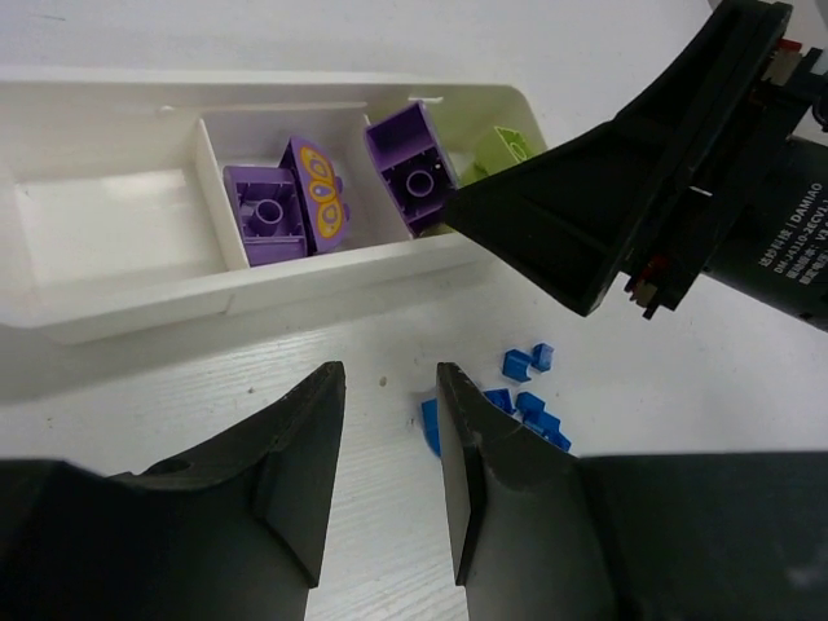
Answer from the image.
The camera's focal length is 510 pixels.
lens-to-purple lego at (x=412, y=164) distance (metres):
0.243
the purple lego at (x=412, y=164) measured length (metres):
0.054
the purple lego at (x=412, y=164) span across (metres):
0.032
